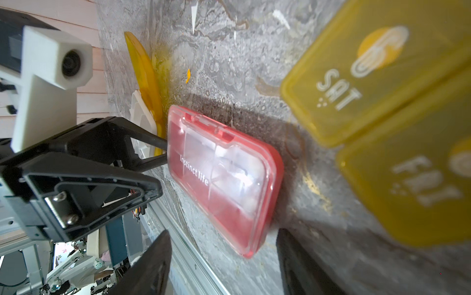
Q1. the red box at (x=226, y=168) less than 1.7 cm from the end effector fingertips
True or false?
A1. false

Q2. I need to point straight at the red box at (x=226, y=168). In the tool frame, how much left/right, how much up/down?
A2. left 0.1 cm, up 3.2 cm

